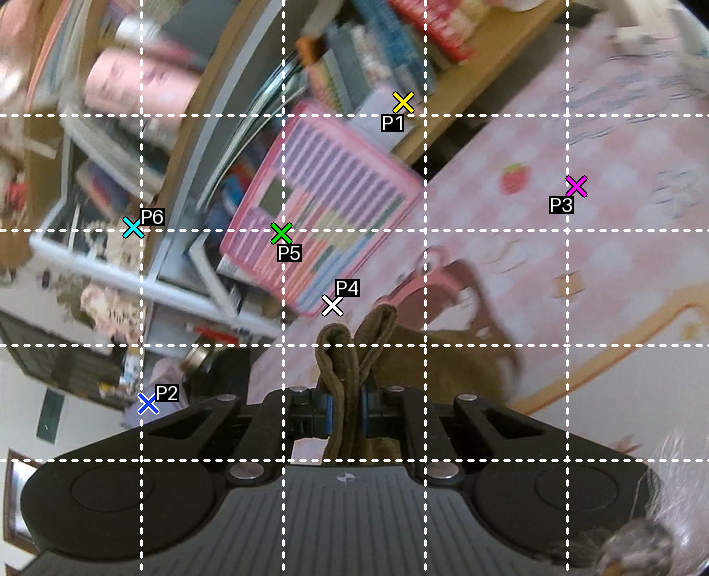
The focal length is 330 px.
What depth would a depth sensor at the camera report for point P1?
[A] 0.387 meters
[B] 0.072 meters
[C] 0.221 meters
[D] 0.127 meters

[A] 0.387 meters

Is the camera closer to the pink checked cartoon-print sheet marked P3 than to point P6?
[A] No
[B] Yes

[B] Yes

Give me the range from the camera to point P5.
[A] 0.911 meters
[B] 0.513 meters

[B] 0.513 meters

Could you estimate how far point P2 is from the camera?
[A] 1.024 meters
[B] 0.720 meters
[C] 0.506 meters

[B] 0.720 meters

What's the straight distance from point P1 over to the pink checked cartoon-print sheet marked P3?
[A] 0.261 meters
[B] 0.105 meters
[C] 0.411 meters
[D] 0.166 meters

[A] 0.261 meters

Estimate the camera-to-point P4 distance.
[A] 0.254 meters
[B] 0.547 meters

[B] 0.547 meters

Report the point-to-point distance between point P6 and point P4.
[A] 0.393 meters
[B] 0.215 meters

[A] 0.393 meters

